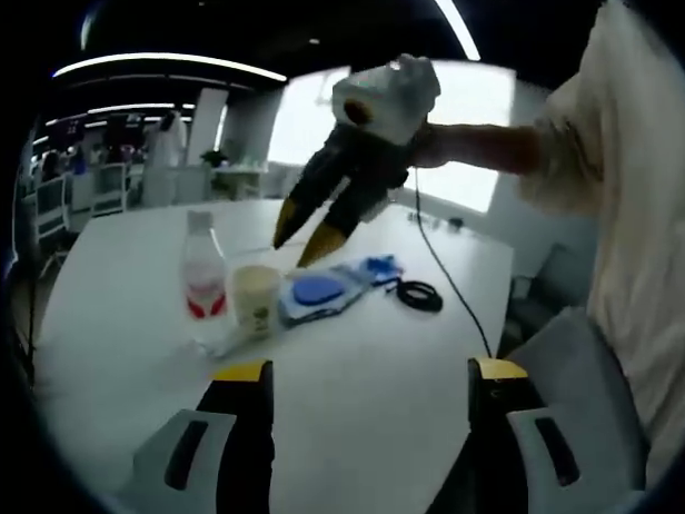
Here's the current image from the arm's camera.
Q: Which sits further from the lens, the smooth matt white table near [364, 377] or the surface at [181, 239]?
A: surface at [181, 239]
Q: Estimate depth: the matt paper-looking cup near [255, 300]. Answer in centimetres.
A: 27.8
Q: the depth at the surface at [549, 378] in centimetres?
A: 18.8
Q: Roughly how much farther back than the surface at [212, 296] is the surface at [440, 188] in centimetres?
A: 212.8
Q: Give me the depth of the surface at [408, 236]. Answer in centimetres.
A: 102.1
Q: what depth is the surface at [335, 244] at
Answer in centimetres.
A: 19.6
